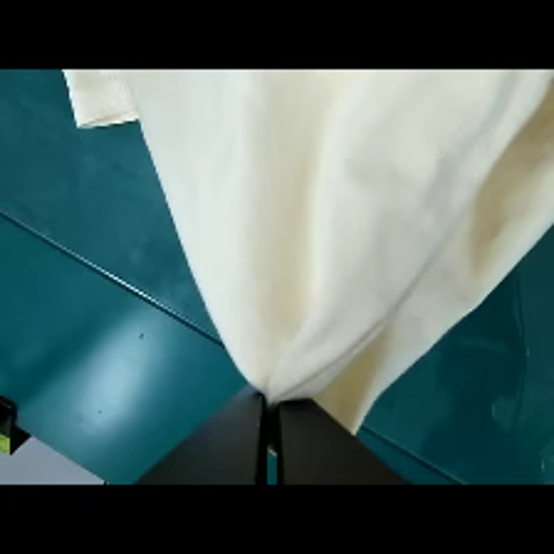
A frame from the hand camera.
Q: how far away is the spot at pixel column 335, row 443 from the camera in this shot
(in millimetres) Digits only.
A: 122
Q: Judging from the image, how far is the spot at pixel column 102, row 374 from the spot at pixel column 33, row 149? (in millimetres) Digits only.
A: 161
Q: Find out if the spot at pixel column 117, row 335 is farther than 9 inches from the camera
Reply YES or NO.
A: YES
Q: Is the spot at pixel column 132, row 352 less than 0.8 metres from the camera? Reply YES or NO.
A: YES
